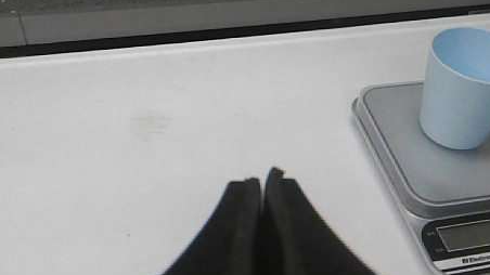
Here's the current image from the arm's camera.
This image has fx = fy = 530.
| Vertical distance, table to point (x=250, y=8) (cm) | 3.3 |
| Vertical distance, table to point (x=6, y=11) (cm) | 6.1 |
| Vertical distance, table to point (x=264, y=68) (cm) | 0.0 |
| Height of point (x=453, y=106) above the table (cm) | 8.6 |
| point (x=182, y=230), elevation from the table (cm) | 0.0 |
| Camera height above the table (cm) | 35.2 |
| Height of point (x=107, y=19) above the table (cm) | 3.5 |
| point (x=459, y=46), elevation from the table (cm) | 10.4 |
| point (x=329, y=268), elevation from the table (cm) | 28.2 |
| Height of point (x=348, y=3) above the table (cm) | 2.9 |
